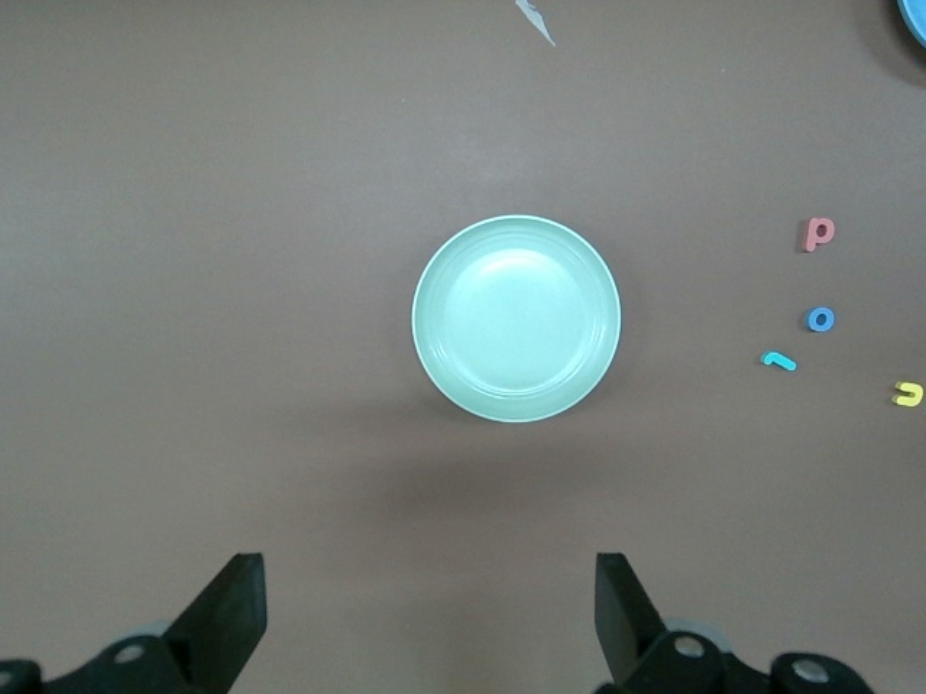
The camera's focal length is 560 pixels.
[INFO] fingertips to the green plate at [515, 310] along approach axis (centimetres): 39
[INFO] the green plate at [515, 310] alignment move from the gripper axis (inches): 2 right and 3 up
